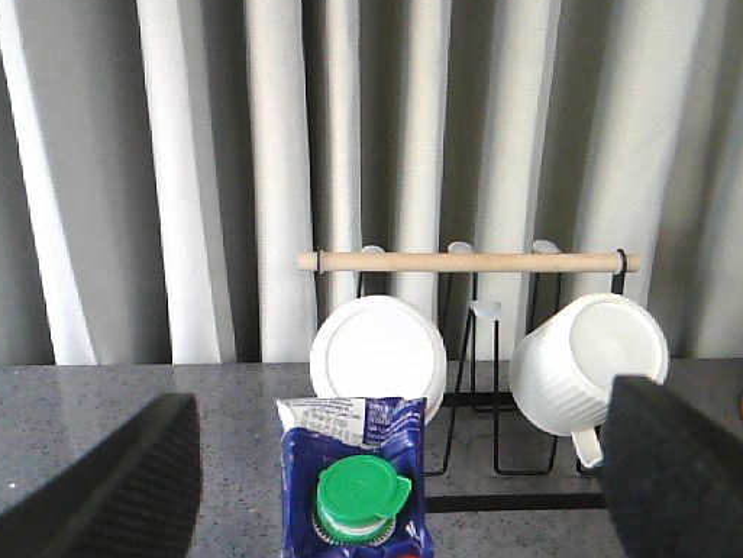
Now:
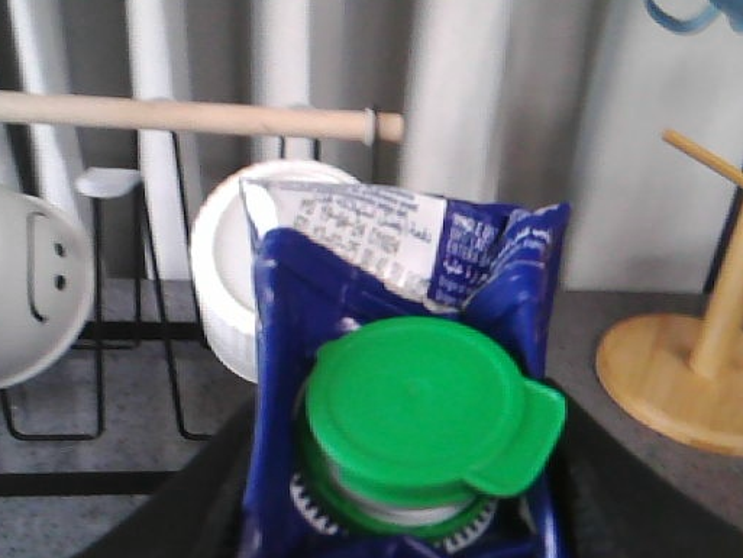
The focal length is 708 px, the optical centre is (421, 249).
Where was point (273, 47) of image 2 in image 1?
[498, 197]
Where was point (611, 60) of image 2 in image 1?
[731, 192]
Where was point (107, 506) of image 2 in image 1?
[464, 518]
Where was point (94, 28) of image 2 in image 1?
[371, 188]
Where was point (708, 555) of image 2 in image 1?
on the gripper
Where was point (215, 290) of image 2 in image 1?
[573, 375]
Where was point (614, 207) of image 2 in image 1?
[734, 296]
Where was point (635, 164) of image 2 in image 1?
out of view
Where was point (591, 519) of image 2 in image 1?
on the gripper
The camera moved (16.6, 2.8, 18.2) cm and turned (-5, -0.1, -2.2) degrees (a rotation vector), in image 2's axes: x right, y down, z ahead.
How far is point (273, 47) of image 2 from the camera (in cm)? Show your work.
Same point in image 1: (498, 197)
Lens distortion: small
Without the rotation = (498, 197) rotated by (5, 0.1, 2.2) degrees = (503, 137)
Parallax in x = 503 − 273 = 230 px
Pixels from centre = 503 − 421 = 82 px
Depth = (focal length × move right − pixels from centre × move ahead) ÷ parallax = (708 × 16.6 − 82 × 18.2) ÷ 230 = (11752.8 − 1492.4) ÷ 230 = 10260.4 ÷ 230 = 44.6 cm
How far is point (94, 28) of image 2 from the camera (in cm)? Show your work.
Same point in image 1: (371, 188)
Lens distortion: small
Without the rotation = (371, 188) rotated by (5, 0.1, 2.2) degrees = (375, 123)
Parallax in x = 375 − 94 = 281 px
Pixels from centre = 375 − 421 = -46 px
Depth = (focal length × move right − pixels from centre × move ahead) ÷ parallax = (708 × 16.6 − (-46) × 18.2) ÷ 281 = (11752.8 − (-837.2)) ÷ 281 = 12590 ÷ 281 = 44.8 cm
